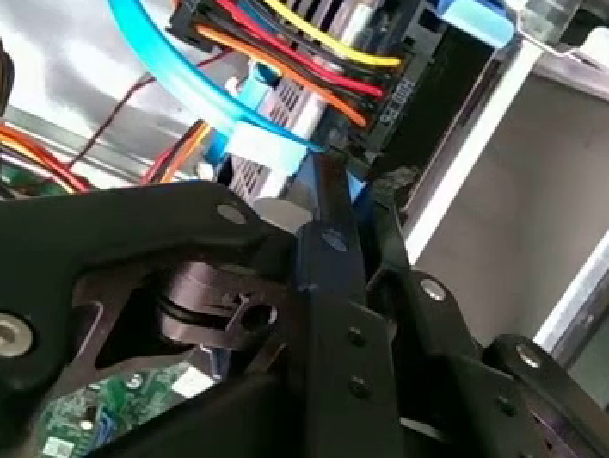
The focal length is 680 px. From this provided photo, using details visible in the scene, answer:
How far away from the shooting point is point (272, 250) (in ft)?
0.389

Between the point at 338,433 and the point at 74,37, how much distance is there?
25.9 centimetres

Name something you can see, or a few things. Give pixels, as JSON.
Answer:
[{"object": "light-blue data cable", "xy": [148, 19]}]

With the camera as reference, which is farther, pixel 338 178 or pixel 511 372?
pixel 338 178

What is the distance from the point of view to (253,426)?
8.0cm

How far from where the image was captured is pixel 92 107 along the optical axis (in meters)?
0.301

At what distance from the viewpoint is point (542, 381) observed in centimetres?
11.2

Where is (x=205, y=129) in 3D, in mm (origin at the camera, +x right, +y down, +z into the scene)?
(-35, -35, 241)

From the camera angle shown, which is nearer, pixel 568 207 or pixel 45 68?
pixel 568 207

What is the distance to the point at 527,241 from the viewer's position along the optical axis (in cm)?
23.4

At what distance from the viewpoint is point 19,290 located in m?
0.075

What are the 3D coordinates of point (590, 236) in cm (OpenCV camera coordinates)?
(8.4, 0.2, 20.2)

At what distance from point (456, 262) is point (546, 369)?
0.521ft

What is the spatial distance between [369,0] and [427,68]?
25 mm

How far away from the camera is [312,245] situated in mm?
120

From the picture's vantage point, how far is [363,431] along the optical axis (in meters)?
0.076

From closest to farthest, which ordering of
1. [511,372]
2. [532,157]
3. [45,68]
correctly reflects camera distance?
[511,372] → [532,157] → [45,68]

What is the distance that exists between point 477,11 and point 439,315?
7.0cm
